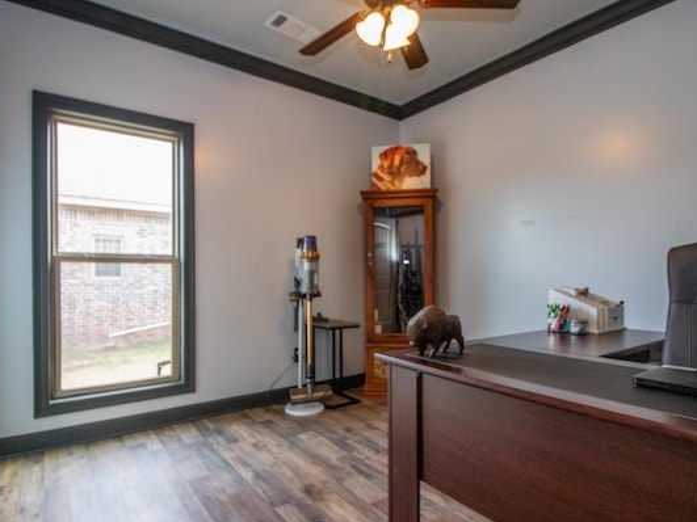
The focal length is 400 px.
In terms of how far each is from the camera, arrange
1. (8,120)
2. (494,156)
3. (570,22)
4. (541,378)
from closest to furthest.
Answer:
(541,378) → (8,120) → (570,22) → (494,156)

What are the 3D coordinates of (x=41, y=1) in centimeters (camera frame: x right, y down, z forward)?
(-195, -164, 253)

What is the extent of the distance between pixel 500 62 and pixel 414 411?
3166 millimetres

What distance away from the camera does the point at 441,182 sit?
397cm

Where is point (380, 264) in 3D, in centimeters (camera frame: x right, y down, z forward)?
(31, 3, 396)

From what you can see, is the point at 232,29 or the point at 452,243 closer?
the point at 232,29

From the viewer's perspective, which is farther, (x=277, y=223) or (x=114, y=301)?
(x=277, y=223)

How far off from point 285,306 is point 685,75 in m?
3.23

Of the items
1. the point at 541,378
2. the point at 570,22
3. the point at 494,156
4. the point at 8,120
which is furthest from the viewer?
the point at 494,156

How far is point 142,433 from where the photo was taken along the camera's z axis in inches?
111

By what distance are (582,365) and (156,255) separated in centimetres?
283

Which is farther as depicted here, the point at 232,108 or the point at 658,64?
the point at 232,108

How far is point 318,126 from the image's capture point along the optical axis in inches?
152

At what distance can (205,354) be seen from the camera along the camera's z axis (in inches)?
124

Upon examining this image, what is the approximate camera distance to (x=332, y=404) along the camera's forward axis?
342 centimetres

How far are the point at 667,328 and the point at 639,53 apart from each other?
2.01 metres

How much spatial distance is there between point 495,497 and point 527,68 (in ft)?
10.7

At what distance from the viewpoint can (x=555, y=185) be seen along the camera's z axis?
3.10m

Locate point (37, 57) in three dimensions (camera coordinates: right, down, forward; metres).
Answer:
(-1.99, -1.30, 2.56)

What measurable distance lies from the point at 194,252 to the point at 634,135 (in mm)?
3202

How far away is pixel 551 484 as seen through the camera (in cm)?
100

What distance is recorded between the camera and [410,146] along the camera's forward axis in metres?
3.88

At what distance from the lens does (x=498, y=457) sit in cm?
113
